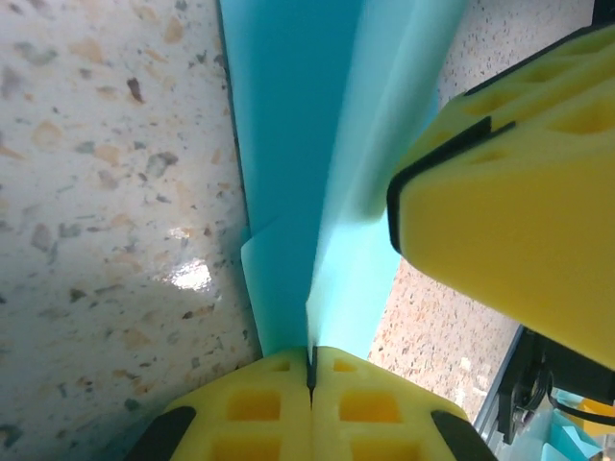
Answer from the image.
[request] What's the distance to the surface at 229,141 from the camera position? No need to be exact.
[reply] 7 cm
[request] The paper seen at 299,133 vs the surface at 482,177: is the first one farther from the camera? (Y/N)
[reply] Y
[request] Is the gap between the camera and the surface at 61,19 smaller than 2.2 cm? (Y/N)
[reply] N
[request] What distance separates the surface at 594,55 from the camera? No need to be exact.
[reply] 7 cm
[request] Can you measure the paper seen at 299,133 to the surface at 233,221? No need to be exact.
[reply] 2 cm
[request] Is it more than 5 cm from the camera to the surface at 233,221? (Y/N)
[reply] Y
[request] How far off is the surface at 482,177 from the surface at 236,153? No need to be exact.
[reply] 5 cm
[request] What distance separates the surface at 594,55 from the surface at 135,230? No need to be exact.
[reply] 9 cm
